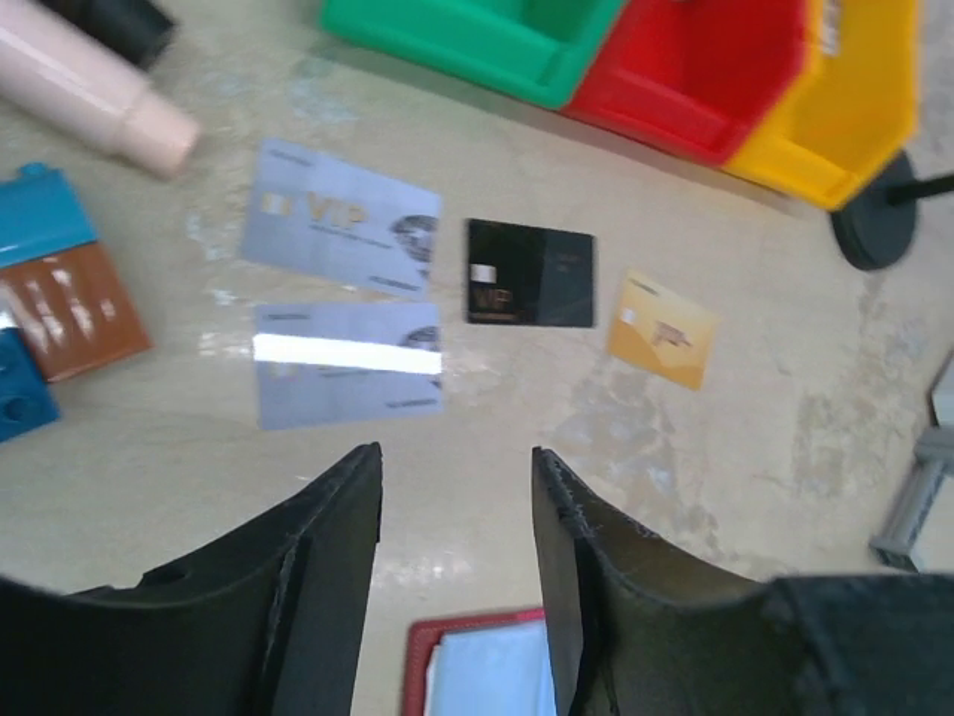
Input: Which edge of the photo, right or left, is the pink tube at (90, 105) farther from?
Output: right
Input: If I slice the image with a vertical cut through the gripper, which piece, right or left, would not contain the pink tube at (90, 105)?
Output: right
